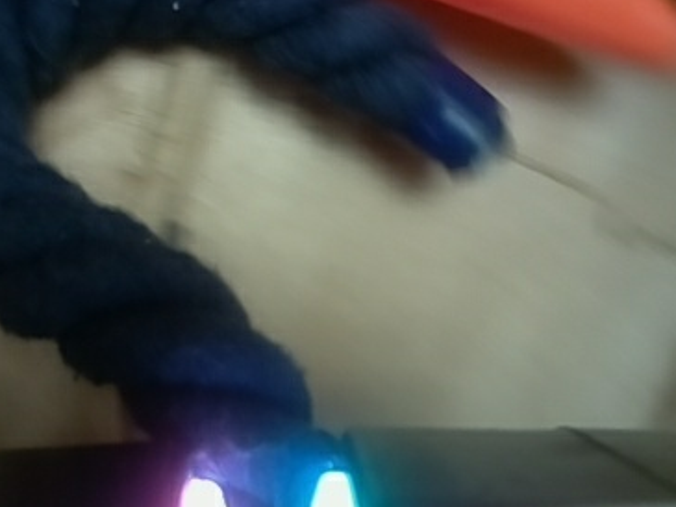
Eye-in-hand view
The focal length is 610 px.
(1) From the camera, how far is the spot at pixel [541, 228]?
(a) 2.7 inches (b) 4.8 inches
Solution: (b) 4.8 inches
(2) Please estimate how far the spot at pixel [675, 330] lies from the spot at pixel [545, 404].
(a) 1.2 inches (b) 5.6 inches (c) 2.6 inches
Solution: (a) 1.2 inches
(3) How far away from the viewer does the spot at pixel [317, 258] sit?
(a) 4.5 inches (b) 6.9 inches (c) 10.6 inches (d) 2.9 inches
Solution: (a) 4.5 inches
